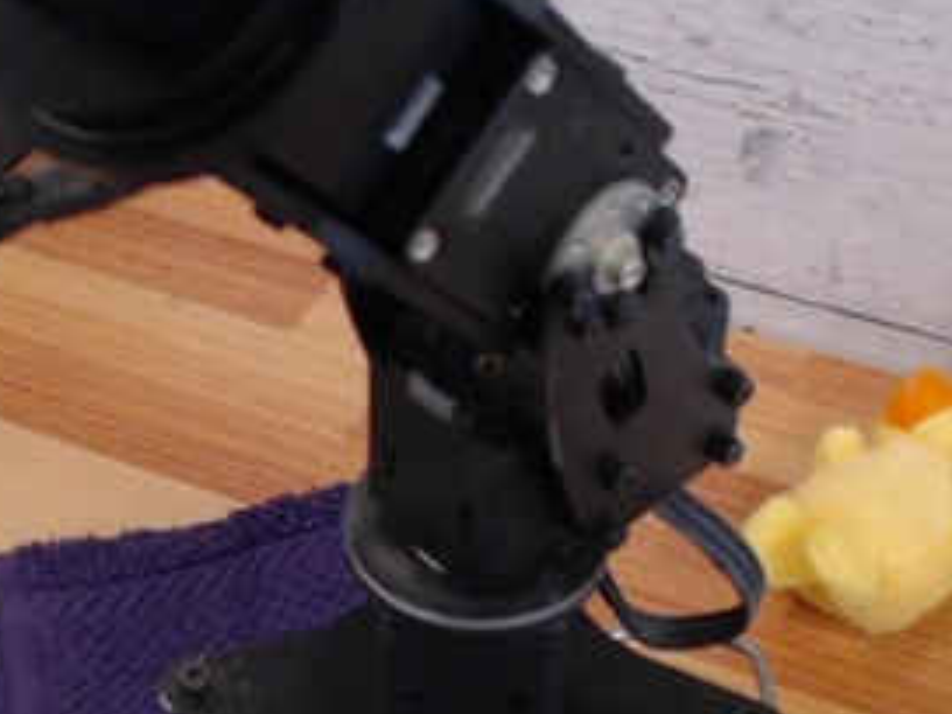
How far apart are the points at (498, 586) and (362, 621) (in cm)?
6.3
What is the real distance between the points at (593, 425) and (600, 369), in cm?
1.0
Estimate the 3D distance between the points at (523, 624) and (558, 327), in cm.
6.1
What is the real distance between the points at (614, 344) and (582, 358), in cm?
0.6
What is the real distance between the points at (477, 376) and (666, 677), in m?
0.087
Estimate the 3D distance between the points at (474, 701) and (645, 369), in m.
0.073
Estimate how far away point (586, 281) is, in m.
0.255
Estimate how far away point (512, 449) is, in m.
0.285
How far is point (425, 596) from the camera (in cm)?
30.9
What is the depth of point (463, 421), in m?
0.288
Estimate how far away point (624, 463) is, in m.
0.292
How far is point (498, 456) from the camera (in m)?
0.286
